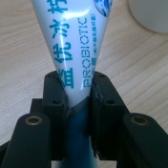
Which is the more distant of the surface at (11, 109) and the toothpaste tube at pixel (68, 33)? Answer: It would be the surface at (11, 109).
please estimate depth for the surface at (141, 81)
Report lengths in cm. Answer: It's 21.3 cm away.
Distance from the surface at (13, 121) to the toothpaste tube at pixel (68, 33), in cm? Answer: About 13.4 cm, straight-line.
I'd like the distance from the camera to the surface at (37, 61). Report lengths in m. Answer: It's about 0.202 m away.
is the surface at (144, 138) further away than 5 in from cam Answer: No
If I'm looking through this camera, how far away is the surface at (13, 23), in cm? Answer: It's 20.6 cm away.
